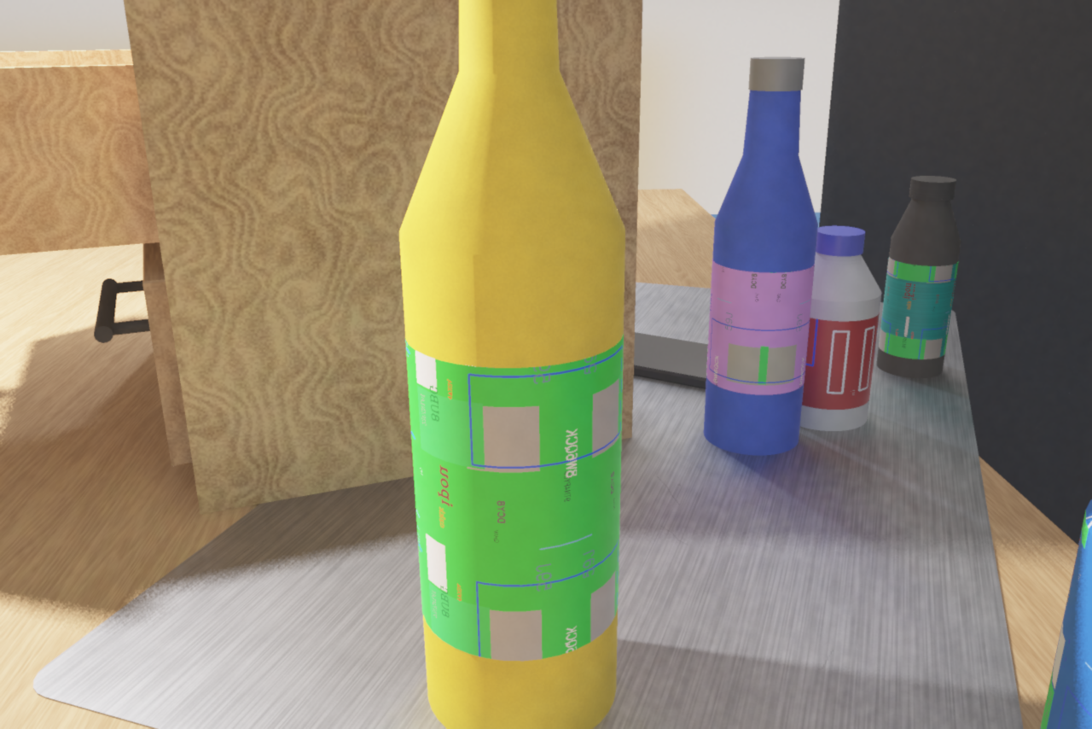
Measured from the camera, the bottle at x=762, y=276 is 54 cm away.
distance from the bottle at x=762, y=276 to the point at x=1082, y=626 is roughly 30 cm
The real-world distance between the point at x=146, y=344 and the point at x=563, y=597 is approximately 59 cm.
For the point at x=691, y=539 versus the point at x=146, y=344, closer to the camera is the point at x=691, y=539.
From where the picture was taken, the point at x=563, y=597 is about 33 cm away.
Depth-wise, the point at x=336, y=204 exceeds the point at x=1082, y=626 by 22 cm.
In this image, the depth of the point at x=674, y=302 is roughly 90 cm.
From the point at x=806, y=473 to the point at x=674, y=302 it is 36 cm.
